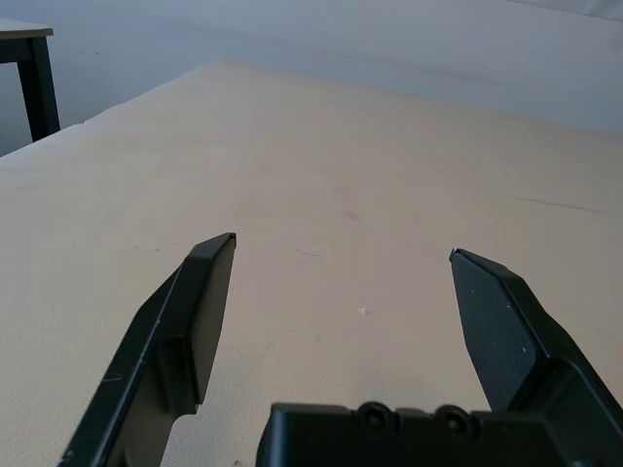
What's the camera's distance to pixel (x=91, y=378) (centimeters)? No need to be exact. 17 cm
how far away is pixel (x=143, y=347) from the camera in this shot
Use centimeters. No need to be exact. 7 cm
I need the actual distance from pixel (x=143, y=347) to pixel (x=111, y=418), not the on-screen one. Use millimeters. 15 mm
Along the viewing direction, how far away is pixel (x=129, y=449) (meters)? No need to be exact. 0.06 m
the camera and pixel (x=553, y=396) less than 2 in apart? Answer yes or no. no
